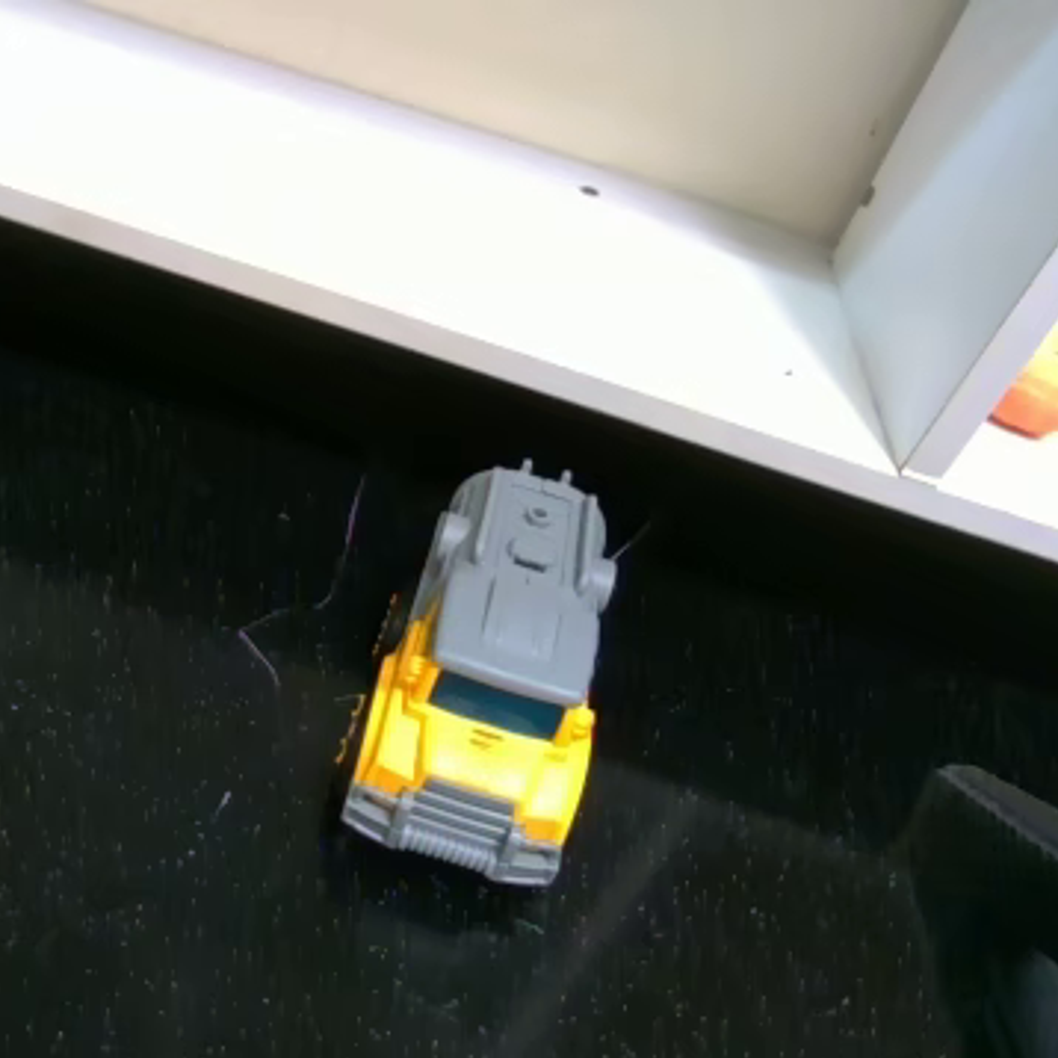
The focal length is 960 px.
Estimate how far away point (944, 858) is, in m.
0.095
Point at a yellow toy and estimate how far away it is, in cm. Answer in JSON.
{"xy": [468, 755], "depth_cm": 23.2}
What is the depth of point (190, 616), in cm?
30.8
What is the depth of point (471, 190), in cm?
38.3
